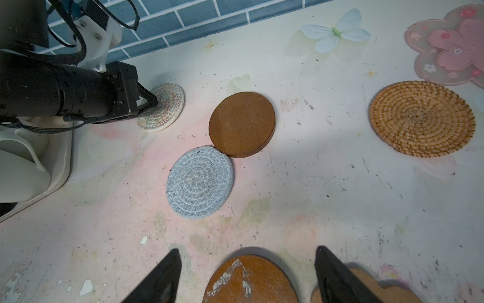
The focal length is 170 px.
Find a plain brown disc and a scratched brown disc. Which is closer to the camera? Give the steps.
Plain brown disc: at (242, 119), depth ≈ 27.4 cm
Scratched brown disc: at (247, 279), depth ≈ 19.3 cm
Comparison: 19.3 < 27.4
Closer to the camera: scratched brown disc
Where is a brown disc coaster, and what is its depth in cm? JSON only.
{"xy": [421, 116], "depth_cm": 22.0}
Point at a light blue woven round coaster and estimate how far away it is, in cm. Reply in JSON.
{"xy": [200, 177], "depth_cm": 25.9}
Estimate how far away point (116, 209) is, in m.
0.279
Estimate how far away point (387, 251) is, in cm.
18.1
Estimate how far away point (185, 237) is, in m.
0.237
